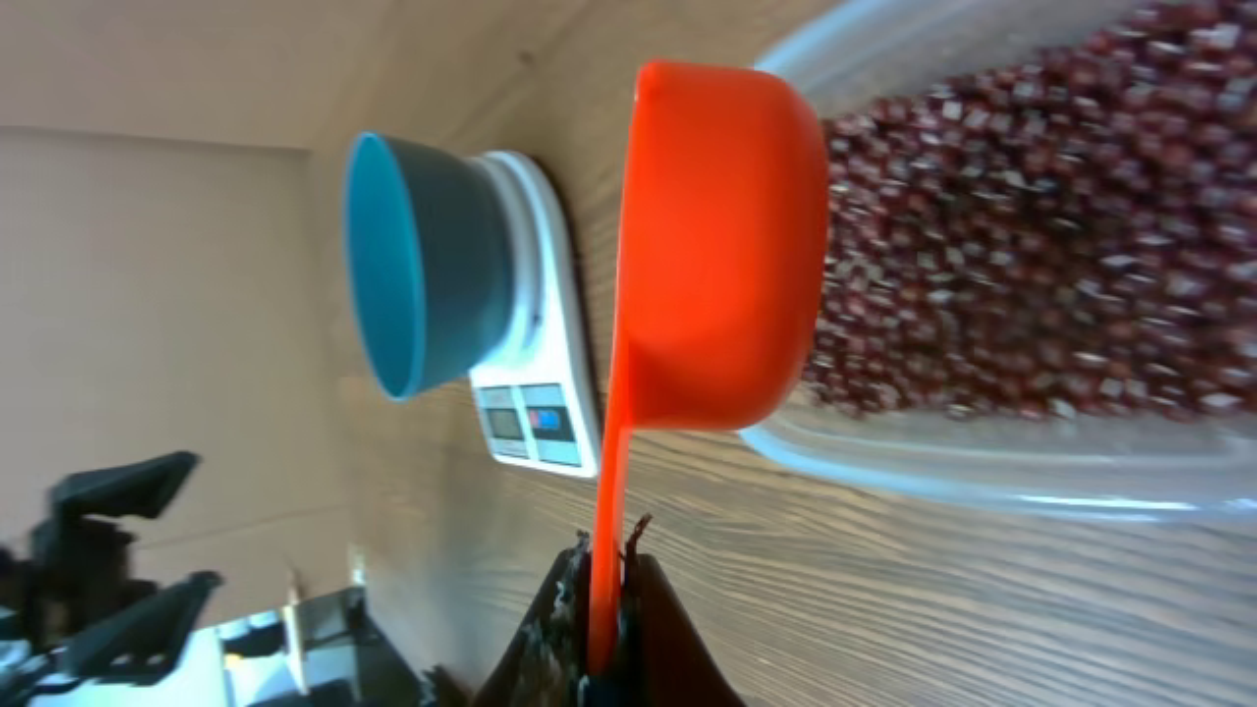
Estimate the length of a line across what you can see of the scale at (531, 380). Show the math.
True span ≈ 21.5 cm
Opposite edges: (493, 151), (546, 471)
Apparent span = √((546 − 493)² + (471 − 151)²) = 324 px
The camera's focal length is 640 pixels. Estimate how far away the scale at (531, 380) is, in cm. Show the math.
Distance = focal length × true span / apparent span = 640 × 21.5 / 324 = 42.5 cm
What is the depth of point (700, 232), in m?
0.092
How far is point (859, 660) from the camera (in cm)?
26.1
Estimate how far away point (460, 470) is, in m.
0.629
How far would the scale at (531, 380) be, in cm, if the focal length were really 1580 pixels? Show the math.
Distance = focal length × true span / apparent span = 1580 × 21.5 / 324 = 104.8 cm
